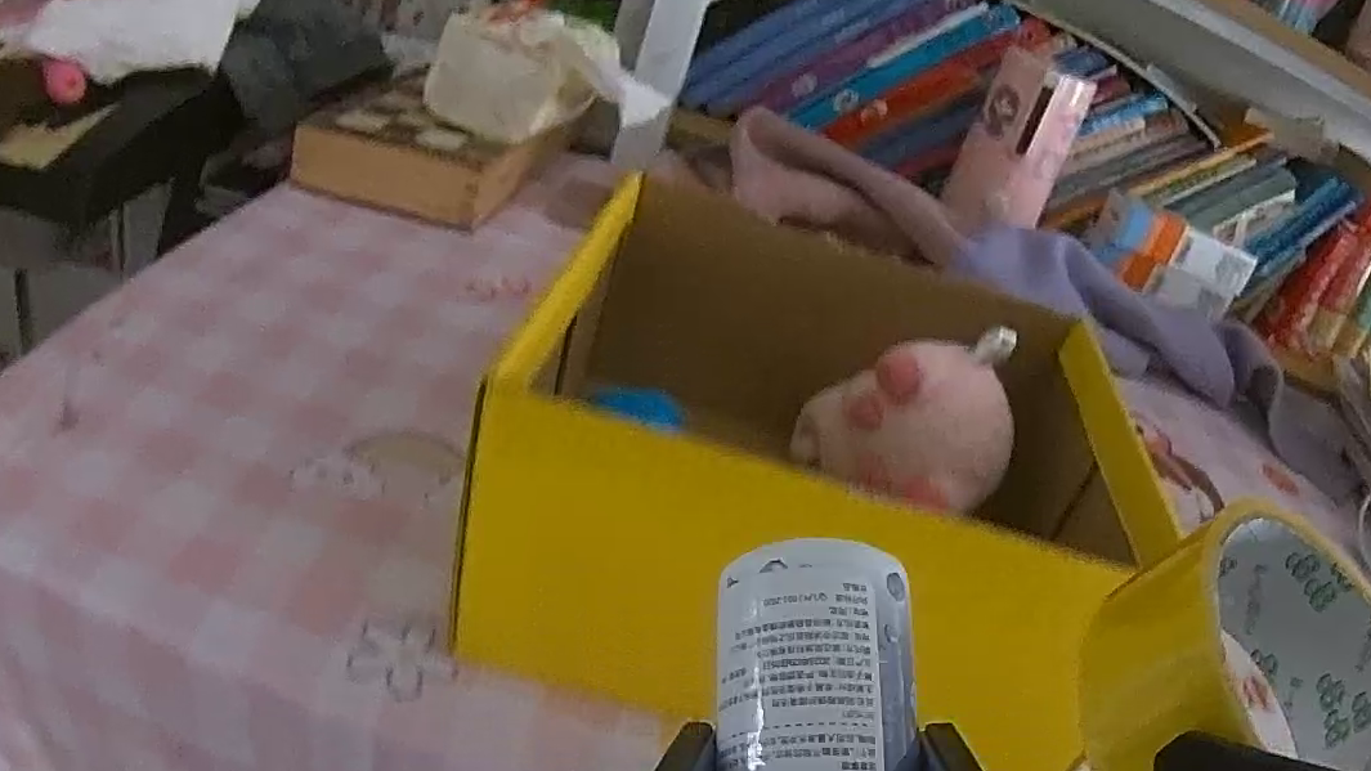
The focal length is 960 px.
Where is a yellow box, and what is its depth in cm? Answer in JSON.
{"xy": [599, 528], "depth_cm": 28.8}
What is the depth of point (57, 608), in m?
0.270
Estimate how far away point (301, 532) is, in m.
0.337
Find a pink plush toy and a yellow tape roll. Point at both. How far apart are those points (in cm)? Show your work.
Pink plush toy: pixel (921, 430), depth ≈ 41.4 cm
Yellow tape roll: pixel (1263, 592), depth ≈ 21.0 cm
Offset across the image ≈ 8.3 cm
Depth offset = 41.4 − 21.0 = 20.4 cm
Total distance = √(offset across the image² + depth offset²) = √(8.3² + 20.4²) = 22.0 cm
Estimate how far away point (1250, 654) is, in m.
0.219
